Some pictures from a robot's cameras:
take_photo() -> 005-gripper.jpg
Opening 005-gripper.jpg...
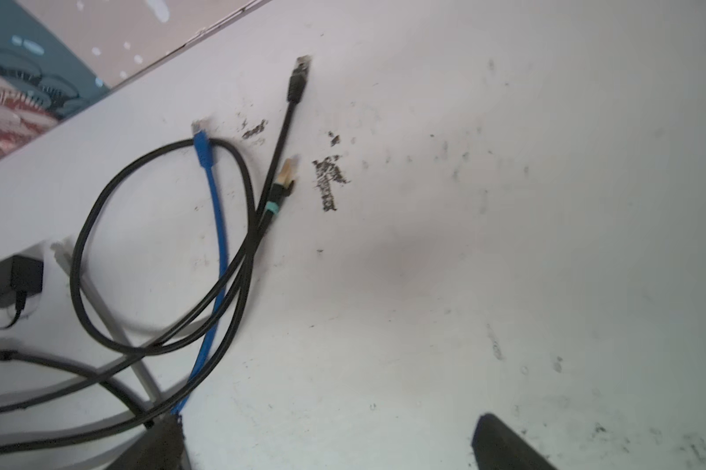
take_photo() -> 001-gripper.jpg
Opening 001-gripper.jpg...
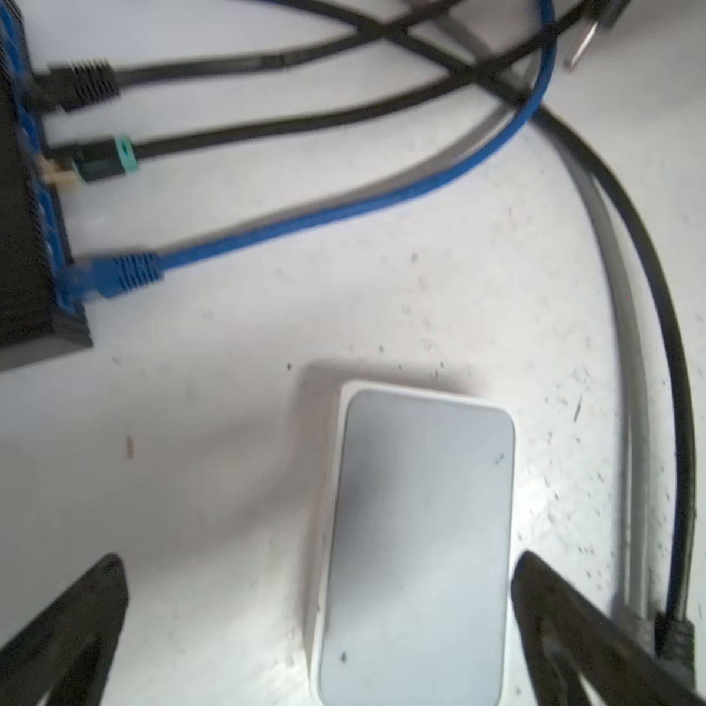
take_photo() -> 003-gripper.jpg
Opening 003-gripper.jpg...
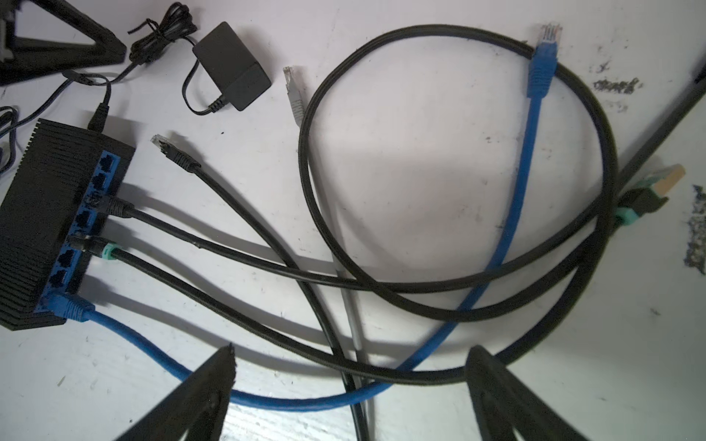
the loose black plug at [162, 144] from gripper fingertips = 0.207 m
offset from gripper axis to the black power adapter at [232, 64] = left: 0.084 m, up: 0.099 m
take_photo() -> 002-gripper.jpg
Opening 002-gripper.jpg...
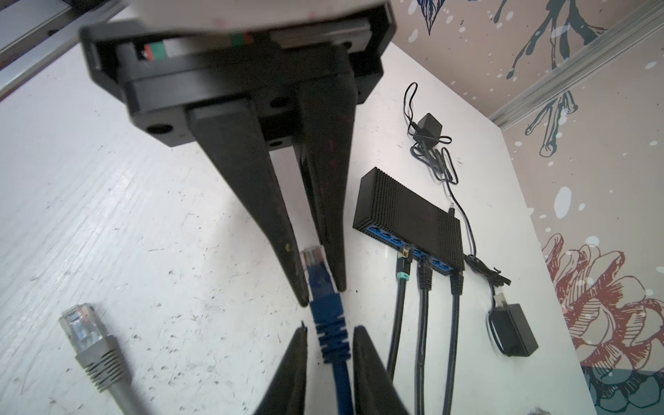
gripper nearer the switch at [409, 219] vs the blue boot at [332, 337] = the blue boot
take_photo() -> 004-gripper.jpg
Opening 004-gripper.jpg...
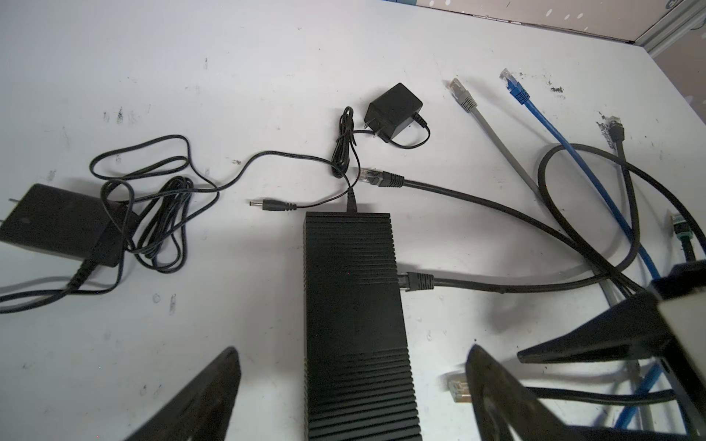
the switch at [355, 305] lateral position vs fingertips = right: 0.004 m
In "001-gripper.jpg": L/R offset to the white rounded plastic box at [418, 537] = right: 0.037 m
